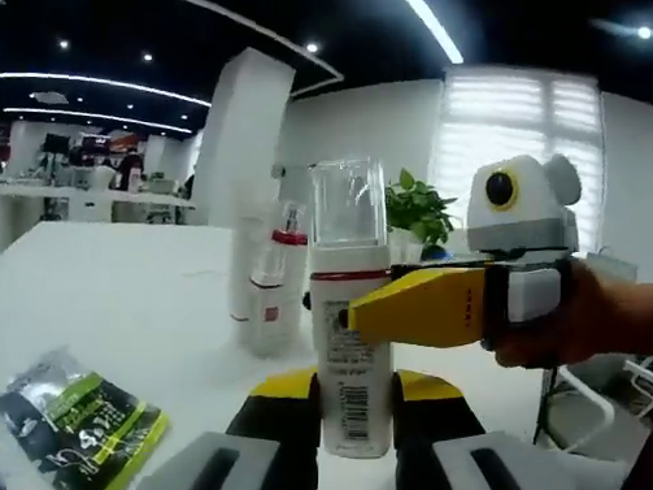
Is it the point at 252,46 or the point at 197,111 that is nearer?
the point at 252,46

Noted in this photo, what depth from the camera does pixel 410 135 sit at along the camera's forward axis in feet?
8.408

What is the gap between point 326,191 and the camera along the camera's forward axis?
0.092m

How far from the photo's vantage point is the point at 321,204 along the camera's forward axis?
92mm

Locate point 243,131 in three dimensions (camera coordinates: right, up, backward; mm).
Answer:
(-886, 1168, -2611)

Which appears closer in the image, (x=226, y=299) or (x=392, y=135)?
(x=226, y=299)

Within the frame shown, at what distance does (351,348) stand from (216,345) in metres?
0.237

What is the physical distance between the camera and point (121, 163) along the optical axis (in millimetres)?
2362

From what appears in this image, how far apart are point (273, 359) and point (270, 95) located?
3.065 m

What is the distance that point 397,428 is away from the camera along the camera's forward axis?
7.4 centimetres

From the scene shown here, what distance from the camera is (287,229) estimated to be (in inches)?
11.71

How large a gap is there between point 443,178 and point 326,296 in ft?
8.484

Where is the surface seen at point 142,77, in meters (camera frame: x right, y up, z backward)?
(-3.130, 2.716, -3.135)

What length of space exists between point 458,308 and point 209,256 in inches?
24.86

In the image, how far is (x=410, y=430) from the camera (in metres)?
0.066

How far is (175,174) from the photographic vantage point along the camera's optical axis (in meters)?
4.776

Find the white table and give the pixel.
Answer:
(92,306)

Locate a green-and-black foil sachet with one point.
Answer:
(78, 424)

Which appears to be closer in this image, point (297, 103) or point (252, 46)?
point (252, 46)
